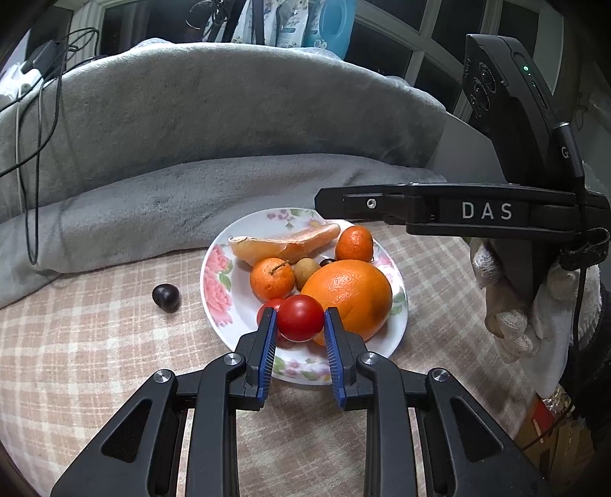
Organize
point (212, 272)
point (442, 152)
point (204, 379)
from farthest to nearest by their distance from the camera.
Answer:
point (442, 152)
point (212, 272)
point (204, 379)

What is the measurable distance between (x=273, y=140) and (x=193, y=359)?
0.232 metres

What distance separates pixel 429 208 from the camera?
81mm

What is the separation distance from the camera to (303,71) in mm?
188

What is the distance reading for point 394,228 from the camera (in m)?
0.328

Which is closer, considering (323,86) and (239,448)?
(239,448)

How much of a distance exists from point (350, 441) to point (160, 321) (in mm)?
180

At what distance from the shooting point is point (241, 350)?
86 millimetres

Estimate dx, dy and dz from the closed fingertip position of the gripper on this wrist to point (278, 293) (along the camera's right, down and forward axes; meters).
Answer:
(-0.017, -0.004, 0.052)

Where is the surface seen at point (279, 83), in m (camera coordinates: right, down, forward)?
(-0.022, -0.172, 0.190)

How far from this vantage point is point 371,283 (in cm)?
15.6

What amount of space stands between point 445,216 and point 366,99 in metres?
0.243

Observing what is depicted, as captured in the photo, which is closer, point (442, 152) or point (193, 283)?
point (193, 283)

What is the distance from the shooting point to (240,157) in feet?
0.768

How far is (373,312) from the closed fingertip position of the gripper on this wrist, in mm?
53

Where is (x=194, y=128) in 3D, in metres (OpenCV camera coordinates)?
(-0.105, -0.123, 0.189)

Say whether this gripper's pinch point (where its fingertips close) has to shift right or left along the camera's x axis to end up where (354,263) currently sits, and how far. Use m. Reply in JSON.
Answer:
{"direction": "right", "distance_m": 0.040}

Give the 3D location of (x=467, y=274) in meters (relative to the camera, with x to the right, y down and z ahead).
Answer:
(0.256, 0.031, 0.293)

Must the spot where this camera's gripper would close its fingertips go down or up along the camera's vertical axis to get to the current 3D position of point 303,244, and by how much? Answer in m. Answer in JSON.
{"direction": "up", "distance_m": 0.043}

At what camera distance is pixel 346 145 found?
0.938ft

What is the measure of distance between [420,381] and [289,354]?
10.5 cm

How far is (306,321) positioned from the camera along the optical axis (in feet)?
0.371

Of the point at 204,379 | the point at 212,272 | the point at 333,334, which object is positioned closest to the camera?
the point at 204,379

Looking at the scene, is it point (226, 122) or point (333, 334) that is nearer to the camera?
point (333, 334)

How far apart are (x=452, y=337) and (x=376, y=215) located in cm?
20.0

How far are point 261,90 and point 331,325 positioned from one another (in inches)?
8.65

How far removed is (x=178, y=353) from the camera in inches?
6.12
